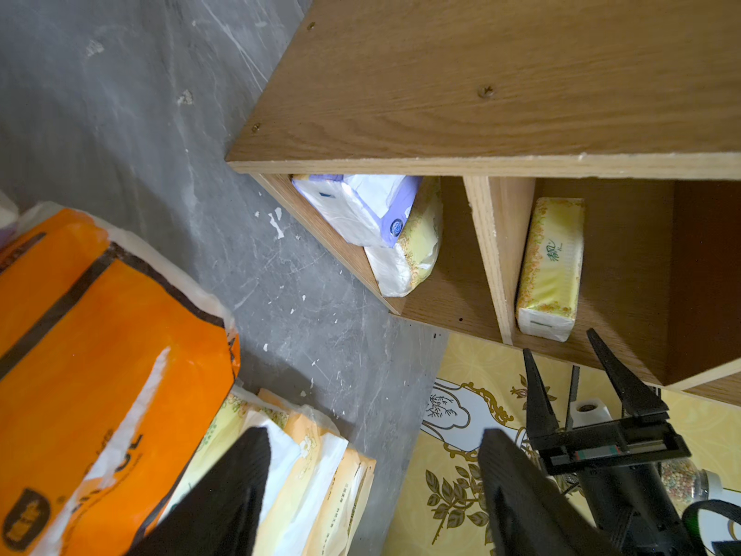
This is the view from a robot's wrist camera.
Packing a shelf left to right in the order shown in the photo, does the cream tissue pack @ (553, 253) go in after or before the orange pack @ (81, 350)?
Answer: After.
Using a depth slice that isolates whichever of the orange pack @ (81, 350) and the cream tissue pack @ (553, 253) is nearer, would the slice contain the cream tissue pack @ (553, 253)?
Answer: No.
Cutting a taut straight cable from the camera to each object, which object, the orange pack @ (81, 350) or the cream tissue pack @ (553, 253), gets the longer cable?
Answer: The cream tissue pack.
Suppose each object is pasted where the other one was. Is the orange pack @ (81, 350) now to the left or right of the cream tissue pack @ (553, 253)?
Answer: Right.
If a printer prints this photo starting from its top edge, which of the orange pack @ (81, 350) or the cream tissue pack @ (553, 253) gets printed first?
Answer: The cream tissue pack.
